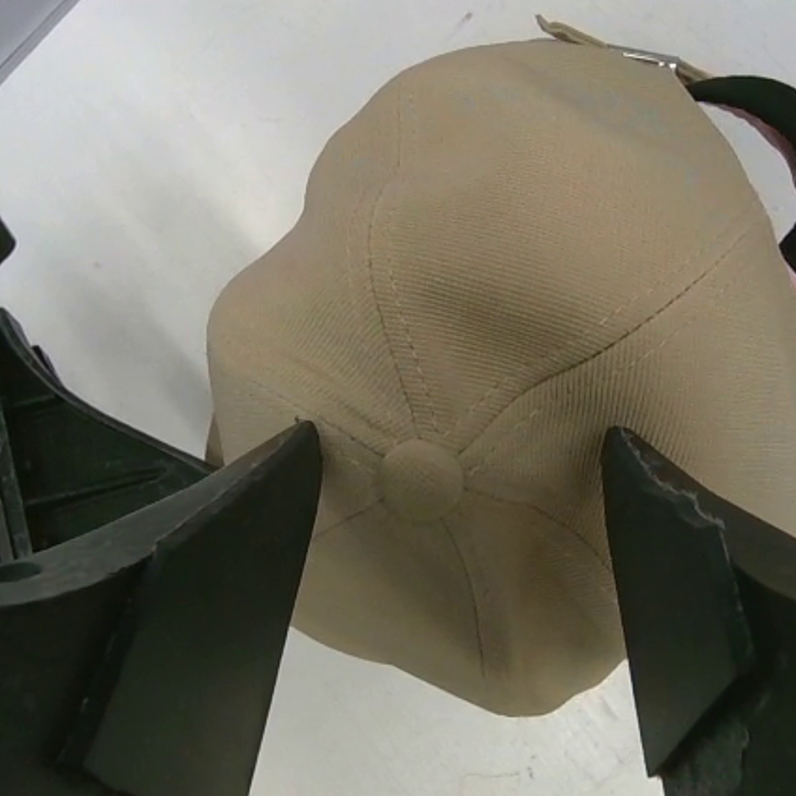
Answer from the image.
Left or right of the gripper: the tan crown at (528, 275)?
Right
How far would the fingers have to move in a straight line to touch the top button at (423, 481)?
12 millimetres
